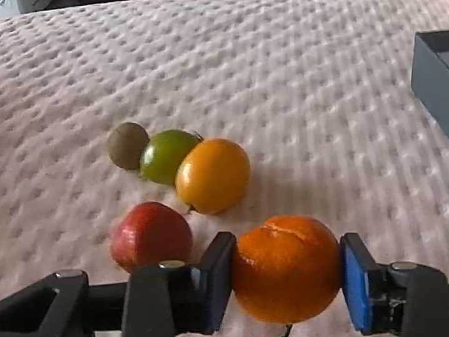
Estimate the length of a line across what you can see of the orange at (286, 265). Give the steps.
True span ≈ 3.4 cm
Endpoints: (286, 215), (286, 324)
Span in the image = 324 − 215 = 109 px
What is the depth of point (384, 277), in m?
0.114
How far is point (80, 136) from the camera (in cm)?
27.6
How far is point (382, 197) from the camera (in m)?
0.232
